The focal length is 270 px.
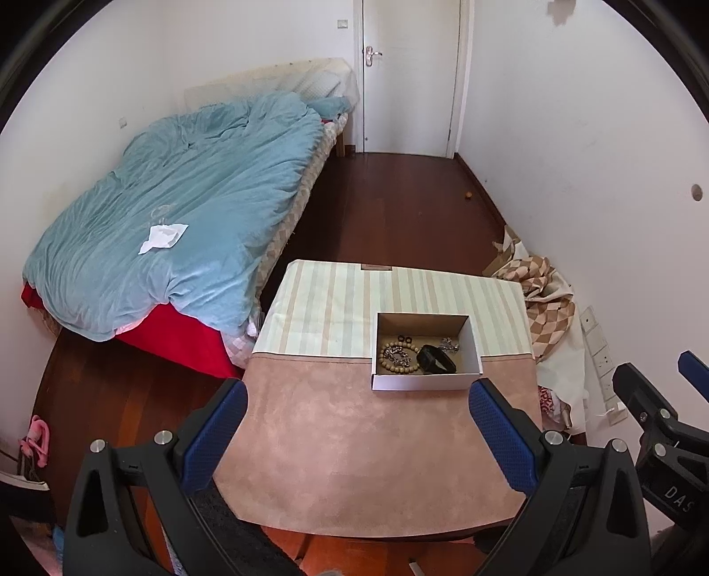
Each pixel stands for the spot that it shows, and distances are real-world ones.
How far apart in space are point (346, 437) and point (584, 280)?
100.0 centimetres

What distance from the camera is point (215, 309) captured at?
50.4cm

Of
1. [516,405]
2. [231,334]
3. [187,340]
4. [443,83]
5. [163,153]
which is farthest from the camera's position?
[443,83]

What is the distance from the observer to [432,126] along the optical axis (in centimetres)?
202.9

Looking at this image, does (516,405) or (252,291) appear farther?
(252,291)

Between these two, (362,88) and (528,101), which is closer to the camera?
(528,101)

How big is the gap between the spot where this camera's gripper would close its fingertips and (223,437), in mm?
70

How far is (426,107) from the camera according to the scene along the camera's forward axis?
74.41 inches

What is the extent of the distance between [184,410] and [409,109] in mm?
2620

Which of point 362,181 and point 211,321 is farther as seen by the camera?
point 362,181

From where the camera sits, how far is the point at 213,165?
2.833 feet

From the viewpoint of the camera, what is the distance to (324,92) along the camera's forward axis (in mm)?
1679

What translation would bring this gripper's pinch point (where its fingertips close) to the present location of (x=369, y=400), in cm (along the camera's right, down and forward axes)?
(2.3, 13.8, 31.5)

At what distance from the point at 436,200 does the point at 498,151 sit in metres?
0.573

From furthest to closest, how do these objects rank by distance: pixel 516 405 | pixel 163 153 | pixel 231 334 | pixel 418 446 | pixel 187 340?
1. pixel 163 153
2. pixel 187 340
3. pixel 231 334
4. pixel 516 405
5. pixel 418 446

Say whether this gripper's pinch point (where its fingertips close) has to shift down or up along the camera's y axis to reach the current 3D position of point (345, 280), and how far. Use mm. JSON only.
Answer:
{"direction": "up", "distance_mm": 82}

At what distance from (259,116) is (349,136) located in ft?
3.394

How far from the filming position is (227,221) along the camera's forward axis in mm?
546

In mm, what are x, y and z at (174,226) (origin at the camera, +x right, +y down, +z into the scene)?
(-413, -168, 502)

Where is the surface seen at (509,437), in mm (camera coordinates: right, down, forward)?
(51, 46, 72)

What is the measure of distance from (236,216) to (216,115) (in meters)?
1.511

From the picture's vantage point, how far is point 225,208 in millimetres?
572

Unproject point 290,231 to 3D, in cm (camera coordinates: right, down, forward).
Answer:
(-20.6, -21.9, 82.0)

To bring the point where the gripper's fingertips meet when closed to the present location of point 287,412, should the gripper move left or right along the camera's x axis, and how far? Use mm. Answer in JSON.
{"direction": "left", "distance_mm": 118}

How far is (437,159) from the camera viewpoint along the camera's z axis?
2.228 m

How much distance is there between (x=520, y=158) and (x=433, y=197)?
0.702 metres

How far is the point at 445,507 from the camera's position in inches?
12.53
